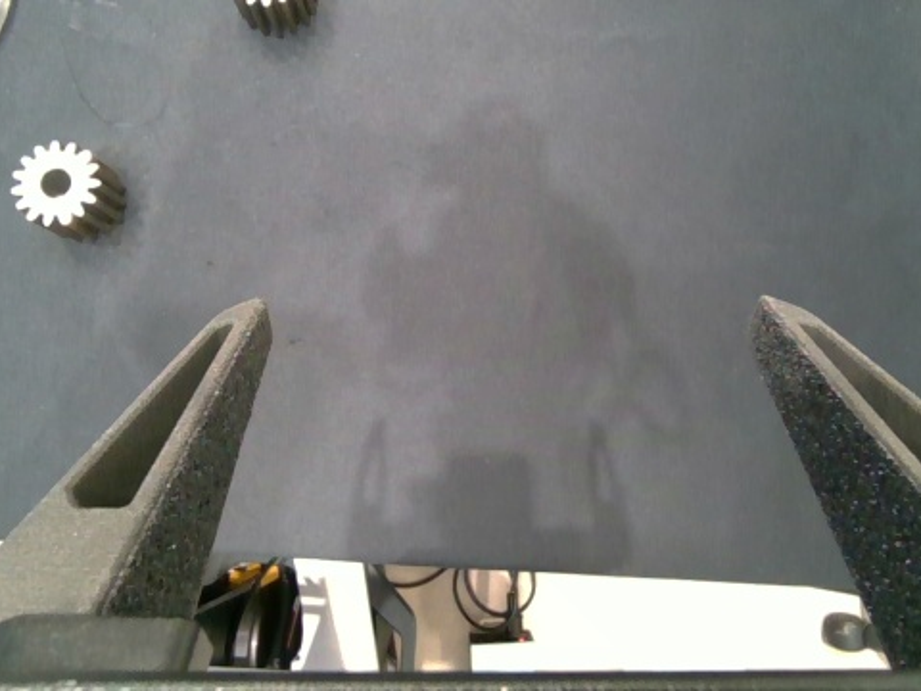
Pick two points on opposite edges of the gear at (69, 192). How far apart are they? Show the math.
Real span ≈ 4.2 cm
Opposite edges: (52, 231), (89, 151)
Span in the image = √((89 − 52)² + (231 − 151)²) = 88 px
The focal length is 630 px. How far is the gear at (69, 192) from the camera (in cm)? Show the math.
Depth = focal length × real span / span in the image = 630 × 4.2 / 88 = 30.1 cm
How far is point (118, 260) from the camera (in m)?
0.31
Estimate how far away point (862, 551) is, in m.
0.09
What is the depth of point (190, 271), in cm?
31.3
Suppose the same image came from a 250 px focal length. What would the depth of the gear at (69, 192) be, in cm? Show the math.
Depth = focal length × real span / span in the image = 250 × 4.2 / 88 = 11.9 cm
